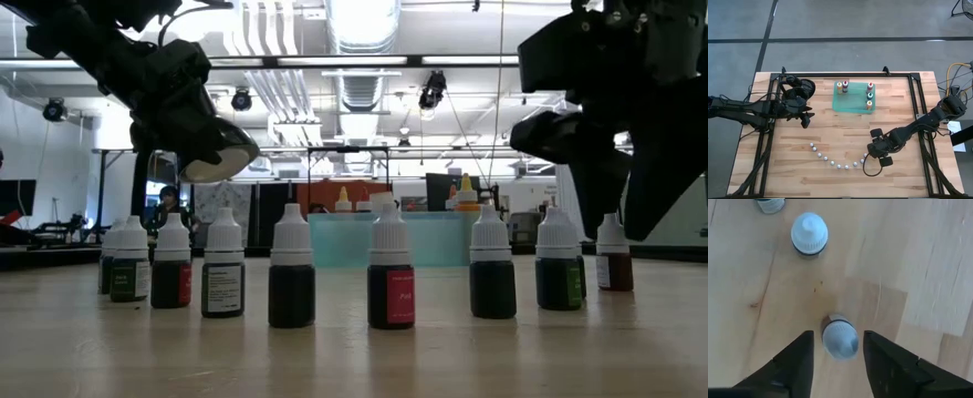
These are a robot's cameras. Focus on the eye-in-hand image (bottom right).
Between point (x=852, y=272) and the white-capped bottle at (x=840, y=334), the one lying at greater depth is point (x=852, y=272).
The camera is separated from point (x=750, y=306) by 13.3cm.
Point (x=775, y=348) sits 13.6cm from the camera.
